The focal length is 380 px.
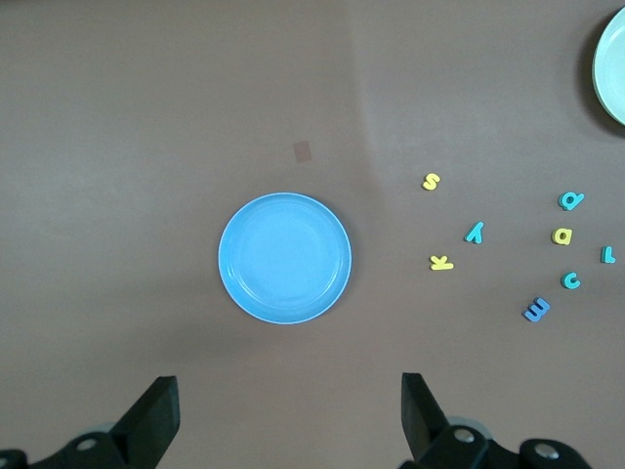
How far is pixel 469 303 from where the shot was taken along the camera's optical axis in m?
0.592

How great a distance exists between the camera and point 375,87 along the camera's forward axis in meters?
0.559

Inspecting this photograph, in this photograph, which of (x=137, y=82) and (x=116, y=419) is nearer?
(x=137, y=82)

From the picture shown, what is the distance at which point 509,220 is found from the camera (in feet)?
1.898

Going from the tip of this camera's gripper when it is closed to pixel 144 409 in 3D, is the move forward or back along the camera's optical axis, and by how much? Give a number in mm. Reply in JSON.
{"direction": "back", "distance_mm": 42}

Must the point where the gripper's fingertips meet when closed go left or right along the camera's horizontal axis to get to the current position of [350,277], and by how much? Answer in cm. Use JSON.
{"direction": "right", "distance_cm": 6.4}

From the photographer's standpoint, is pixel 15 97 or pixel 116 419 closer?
pixel 15 97

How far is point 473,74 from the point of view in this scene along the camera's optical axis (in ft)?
1.826

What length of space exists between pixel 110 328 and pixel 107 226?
0.163 metres

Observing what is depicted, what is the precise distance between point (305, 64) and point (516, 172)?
0.356m

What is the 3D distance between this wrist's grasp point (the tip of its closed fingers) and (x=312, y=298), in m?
0.420

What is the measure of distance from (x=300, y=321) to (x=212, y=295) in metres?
0.145

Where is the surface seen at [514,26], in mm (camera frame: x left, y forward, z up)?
(-291, 549, 310)

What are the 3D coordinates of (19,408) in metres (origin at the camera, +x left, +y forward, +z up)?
(0.482, 0.612, -0.277)

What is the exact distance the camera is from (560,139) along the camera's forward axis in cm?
56.6

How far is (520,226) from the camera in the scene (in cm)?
57.9

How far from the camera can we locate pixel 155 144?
56.9 cm

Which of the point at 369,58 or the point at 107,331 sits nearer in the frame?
the point at 369,58

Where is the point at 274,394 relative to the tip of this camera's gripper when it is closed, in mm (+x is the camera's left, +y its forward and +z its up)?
(55, 443, -188)

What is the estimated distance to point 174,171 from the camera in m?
0.573

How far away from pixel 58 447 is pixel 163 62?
64.0cm

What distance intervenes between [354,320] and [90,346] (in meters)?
0.425

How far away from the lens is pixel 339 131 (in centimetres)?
56.6

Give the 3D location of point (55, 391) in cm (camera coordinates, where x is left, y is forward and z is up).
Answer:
(42.2, 60.9, -24.7)

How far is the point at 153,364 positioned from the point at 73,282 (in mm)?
180
